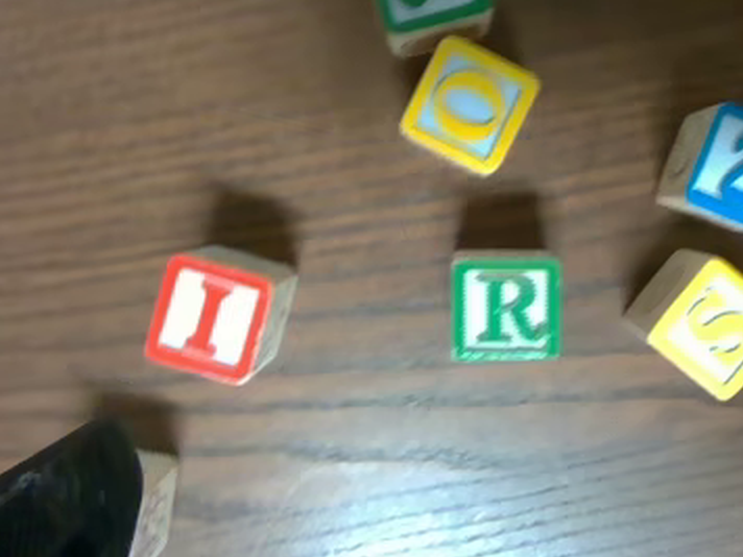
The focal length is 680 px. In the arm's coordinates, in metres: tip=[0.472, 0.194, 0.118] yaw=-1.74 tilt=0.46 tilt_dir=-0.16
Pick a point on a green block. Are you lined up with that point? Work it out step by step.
Green block: pixel (506, 288)
Where the gripper would land: (463, 350)
Offset right in the picture ≈ 0.011 m
Offset up in the picture ≈ 0.017 m
Picture right, in the arm's axes = (cos(yaw), sin(yaw)) = (cos(-1.74), sin(-1.74)) = (-0.168, -0.986)
Picture up, in the arm's axes = (-sin(yaw), cos(yaw)) = (0.986, -0.168)
Move = offset right × picture right + offset up × picture up = 0.011 × (-0.168, -0.986) + 0.017 × (0.986, -0.168) = (0.015, -0.014) m
New position = tip + move = (0.472, 0.194) + (0.015, -0.014) = (0.487, 0.180) m
Length of the move = √(0.015² + (-0.014)²) = 0.021 m
Lined up (within 0.02 m)? 0.021 ≥ 0.02, so no
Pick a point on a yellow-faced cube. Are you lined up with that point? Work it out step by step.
Yellow-faced cube: pixel (470, 107)
Where the gripper would land: (463, 350)
Offset right in the picture ≈ 0.002 m
Offset up in the picture ≈ 0.066 m
Picture right, in the arm's axes = (cos(yaw), sin(yaw)) = (cos(-1.74), sin(-1.74)) = (-0.168, -0.986)
Picture up, in the arm's axes = (-sin(yaw), cos(yaw)) = (0.986, -0.168)
Move = offset right × picture right + offset up × picture up = 0.002 × (-0.168, -0.986) + 0.066 × (0.986, -0.168) = (0.065, -0.013) m
New position = tip + move = (0.472, 0.194) + (0.065, -0.013) = (0.537, 0.181) m
Length of the move = √(0.065² + (-0.013)²) = 0.066 m
Lined up (within 0.02 m)? 0.066 ≥ 0.02, so no
